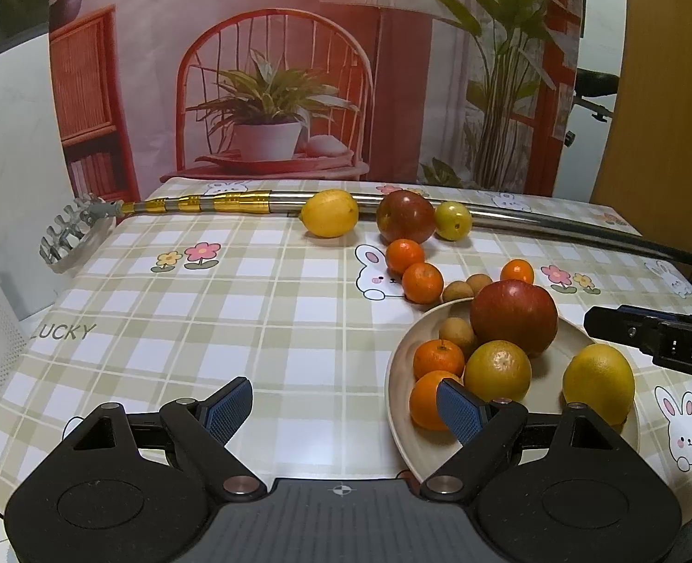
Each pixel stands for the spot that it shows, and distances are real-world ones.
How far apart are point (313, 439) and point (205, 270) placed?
0.702 ft

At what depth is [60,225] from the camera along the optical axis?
0.447 meters

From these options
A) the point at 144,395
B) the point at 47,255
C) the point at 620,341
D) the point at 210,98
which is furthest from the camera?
the point at 210,98

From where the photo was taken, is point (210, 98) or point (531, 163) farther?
point (531, 163)

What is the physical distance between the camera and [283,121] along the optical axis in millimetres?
655

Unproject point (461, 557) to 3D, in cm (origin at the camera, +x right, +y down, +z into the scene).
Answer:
(1.8, 4.2, 3.8)

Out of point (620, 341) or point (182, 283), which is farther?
point (182, 283)

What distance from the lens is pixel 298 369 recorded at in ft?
0.792

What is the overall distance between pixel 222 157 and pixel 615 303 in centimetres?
75.4

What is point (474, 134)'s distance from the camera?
2.281ft

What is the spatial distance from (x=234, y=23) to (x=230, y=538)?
747mm

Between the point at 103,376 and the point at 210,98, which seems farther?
the point at 210,98

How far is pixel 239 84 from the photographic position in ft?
1.944

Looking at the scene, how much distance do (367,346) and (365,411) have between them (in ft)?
0.194

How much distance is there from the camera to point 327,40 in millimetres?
557

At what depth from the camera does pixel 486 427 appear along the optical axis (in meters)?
0.080

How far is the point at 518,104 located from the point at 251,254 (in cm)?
69.1

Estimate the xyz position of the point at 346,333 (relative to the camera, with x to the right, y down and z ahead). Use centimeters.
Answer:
(0.0, 4.1, 27.3)

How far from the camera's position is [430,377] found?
191 mm

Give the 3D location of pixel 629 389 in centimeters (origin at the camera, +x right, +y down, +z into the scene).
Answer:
(19.0, 6.8, 16.3)

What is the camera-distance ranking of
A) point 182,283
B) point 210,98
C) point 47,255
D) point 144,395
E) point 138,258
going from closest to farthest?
point 144,395, point 182,283, point 138,258, point 47,255, point 210,98

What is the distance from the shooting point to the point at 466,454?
0.226ft

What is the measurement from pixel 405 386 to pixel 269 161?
0.623 metres
